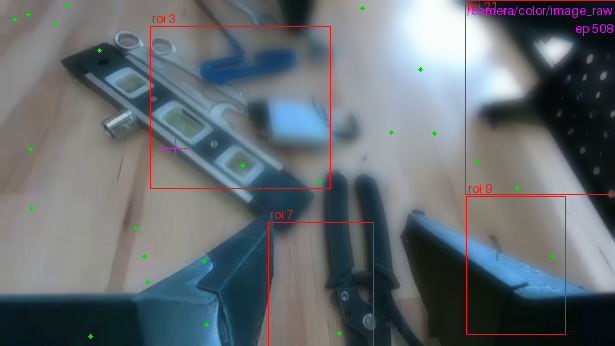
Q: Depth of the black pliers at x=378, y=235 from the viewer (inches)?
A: 8.9 in
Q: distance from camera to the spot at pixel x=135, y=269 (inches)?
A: 7.3 in
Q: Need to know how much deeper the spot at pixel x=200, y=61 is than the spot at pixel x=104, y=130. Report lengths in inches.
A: 2.5 in
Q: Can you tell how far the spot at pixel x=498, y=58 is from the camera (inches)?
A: 17.5 in
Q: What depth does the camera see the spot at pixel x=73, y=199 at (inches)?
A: 7.8 in
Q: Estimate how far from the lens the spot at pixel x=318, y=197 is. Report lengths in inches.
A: 9.6 in
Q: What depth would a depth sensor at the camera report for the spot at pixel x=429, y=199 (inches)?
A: 10.6 in
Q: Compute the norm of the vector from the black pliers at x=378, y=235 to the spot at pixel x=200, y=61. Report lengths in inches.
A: 8.9 in
